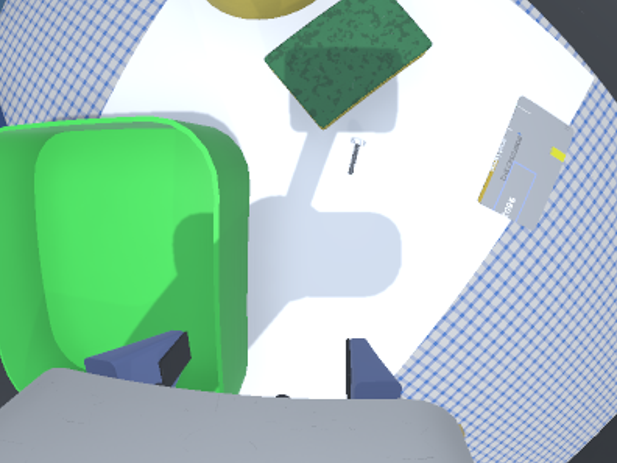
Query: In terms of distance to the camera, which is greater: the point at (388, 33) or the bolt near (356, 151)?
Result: the bolt near (356, 151)
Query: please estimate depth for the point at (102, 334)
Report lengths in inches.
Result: roughly 11.1 inches
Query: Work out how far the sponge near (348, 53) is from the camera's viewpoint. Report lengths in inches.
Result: roughly 8.0 inches
